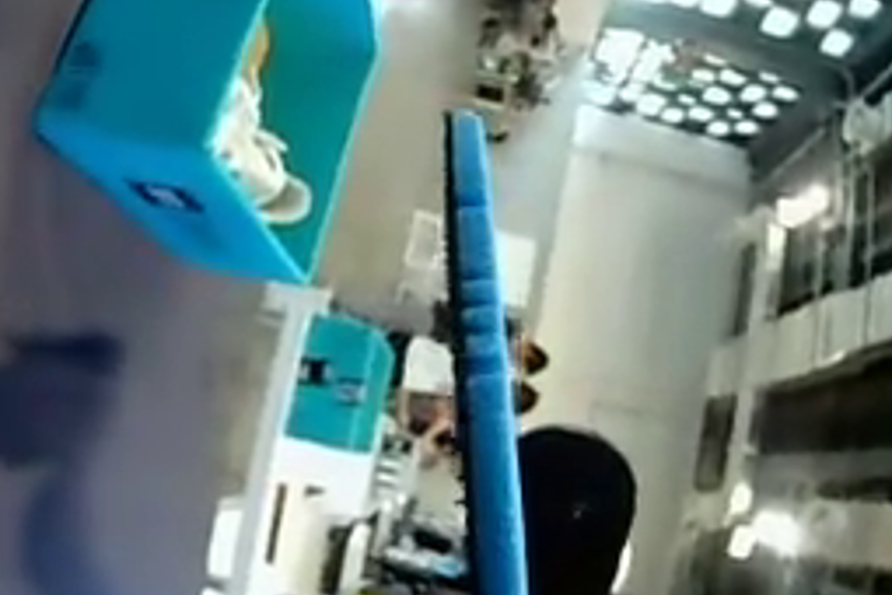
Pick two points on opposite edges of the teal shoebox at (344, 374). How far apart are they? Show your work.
Actual span ≈ 28.4 cm
Edge pixels: (329, 447), (356, 324)
Apparent span = √((356 − 329)² + (447 − 324)²) = 126 px
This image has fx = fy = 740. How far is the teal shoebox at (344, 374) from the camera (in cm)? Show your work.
Distance = focal length × actual span / apparent span = 740 × 28.4 / 126 = 166.8 cm
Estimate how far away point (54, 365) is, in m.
0.502
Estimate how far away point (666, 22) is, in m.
7.487
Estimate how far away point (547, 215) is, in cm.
792.9
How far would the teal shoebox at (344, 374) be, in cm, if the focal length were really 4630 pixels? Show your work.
Distance = focal length × actual span / apparent span = 4630 × 28.4 / 126 = 1043.6 cm
